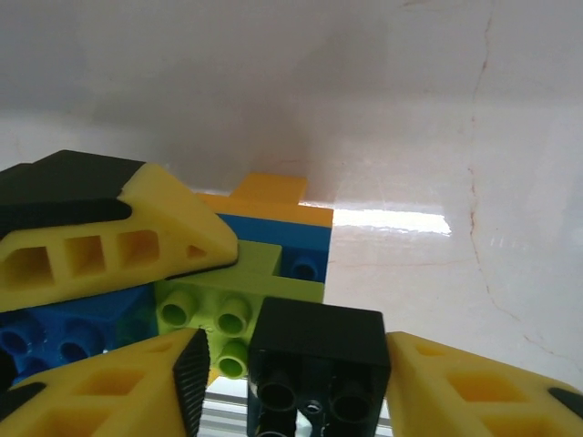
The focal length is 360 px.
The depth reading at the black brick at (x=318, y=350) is 80 mm.
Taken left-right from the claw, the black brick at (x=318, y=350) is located 5 mm right.
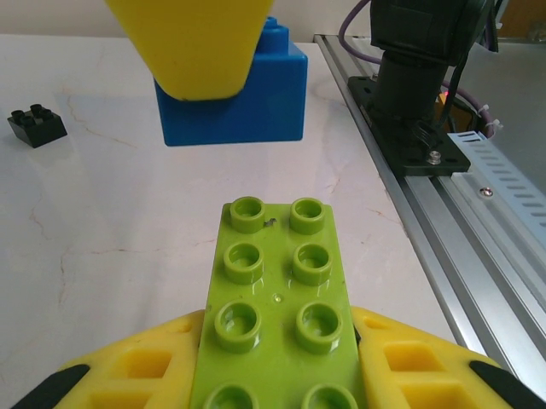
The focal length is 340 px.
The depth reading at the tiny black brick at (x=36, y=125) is 288 mm.
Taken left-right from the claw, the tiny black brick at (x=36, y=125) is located 209 mm left.
